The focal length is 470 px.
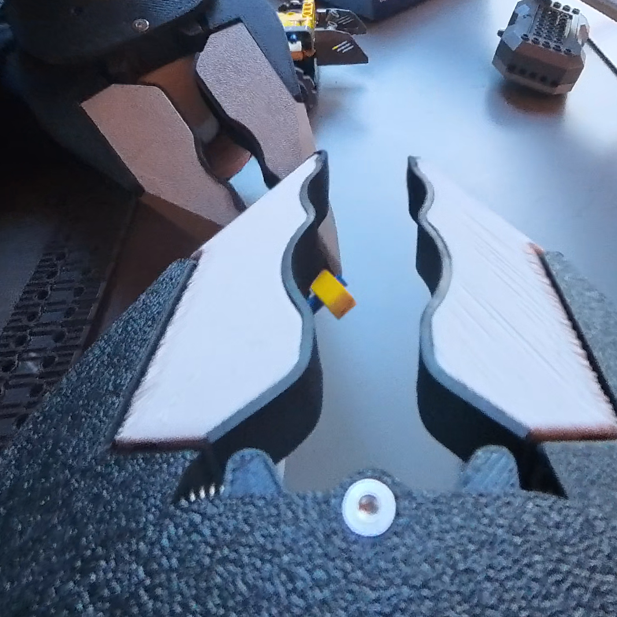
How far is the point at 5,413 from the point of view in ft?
0.703

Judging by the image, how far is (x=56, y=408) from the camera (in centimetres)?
7.6

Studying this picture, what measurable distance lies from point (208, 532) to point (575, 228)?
0.250 m

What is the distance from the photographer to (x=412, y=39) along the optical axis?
14.94 inches

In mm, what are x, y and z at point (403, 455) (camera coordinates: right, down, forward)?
(38, 53, 188)

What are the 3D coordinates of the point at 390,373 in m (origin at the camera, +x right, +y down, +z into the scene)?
(0.036, 0.025, 0.207)

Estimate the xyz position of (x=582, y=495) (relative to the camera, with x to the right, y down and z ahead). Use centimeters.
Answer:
(3.4, 2.2, 5.8)

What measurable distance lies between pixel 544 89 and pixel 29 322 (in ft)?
1.134

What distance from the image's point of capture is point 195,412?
0.239 feet

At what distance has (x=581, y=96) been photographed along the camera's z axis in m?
0.309

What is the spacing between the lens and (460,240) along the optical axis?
95mm

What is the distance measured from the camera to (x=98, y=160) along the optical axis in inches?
6.26

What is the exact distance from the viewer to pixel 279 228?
103mm

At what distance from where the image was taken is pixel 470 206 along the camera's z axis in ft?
0.341
